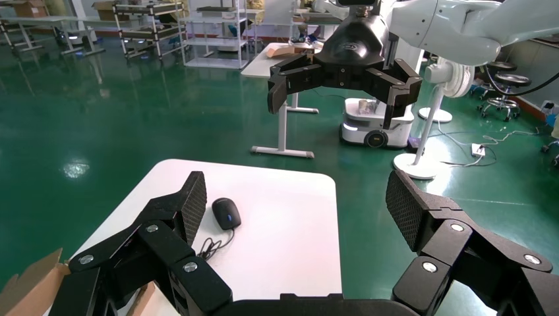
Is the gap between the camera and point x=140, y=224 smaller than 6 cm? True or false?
false
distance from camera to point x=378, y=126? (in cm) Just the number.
263.3
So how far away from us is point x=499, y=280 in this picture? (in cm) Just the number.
9.6
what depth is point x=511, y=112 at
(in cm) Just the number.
316.0
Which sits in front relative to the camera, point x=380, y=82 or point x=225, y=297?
point x=225, y=297
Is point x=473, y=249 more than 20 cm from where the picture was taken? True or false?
false
